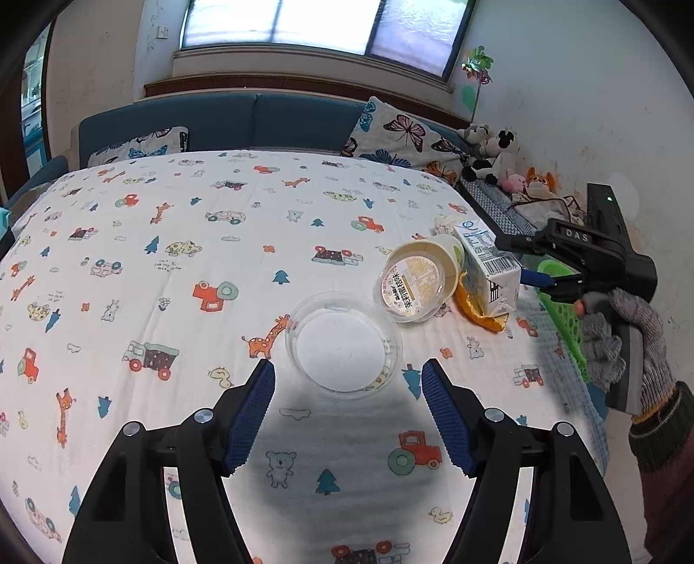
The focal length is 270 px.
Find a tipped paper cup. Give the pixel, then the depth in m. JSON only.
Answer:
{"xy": [417, 282], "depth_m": 0.232}

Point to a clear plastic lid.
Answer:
(343, 343)

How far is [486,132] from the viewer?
3.698 feet

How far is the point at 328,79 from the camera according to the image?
1368 millimetres

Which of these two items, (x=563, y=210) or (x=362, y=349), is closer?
(x=362, y=349)

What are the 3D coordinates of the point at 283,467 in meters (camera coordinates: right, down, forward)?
(-0.041, 0.113, 0.146)

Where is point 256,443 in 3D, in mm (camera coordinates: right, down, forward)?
(-60, 99, 152)

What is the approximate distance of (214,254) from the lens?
25.6 cm

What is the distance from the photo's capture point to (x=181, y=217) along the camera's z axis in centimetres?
28.7

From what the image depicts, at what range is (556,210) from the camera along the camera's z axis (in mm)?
839

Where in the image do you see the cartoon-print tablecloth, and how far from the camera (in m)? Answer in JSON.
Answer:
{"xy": [174, 260], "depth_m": 0.239}

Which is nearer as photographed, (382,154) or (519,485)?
(519,485)

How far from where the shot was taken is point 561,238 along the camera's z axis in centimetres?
16.3

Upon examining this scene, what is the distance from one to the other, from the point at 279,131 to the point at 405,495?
1294 millimetres

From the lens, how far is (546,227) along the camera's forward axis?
6.86 inches

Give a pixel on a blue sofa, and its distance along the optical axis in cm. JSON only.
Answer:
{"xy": [260, 117], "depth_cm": 96.6}

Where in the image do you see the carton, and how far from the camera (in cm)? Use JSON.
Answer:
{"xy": [486, 269], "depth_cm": 23.7}

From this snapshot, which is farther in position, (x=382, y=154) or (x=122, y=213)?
(x=382, y=154)

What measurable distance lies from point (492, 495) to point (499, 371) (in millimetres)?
232

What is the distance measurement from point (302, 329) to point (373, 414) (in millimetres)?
91

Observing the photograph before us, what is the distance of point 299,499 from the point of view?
13.3cm

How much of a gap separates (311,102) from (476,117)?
107.8cm
